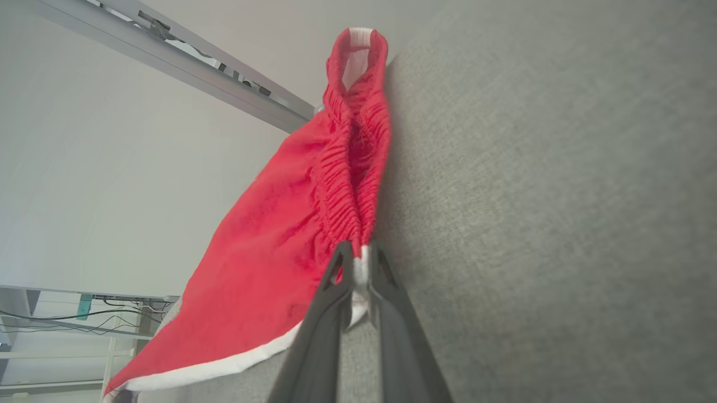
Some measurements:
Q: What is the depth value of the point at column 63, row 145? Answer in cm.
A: 42.6
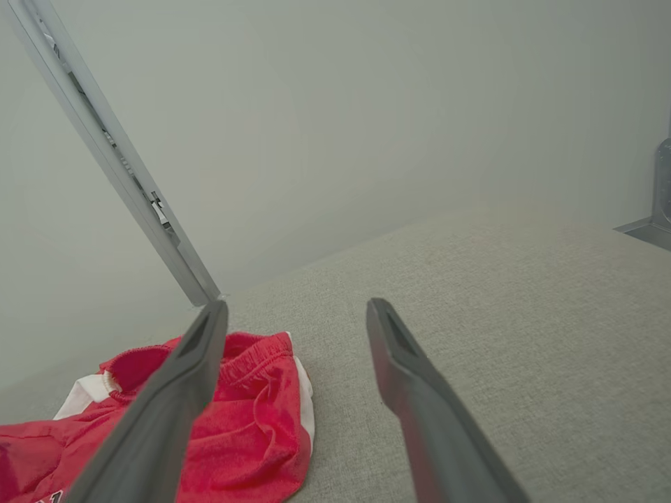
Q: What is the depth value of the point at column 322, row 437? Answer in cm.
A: 20.1
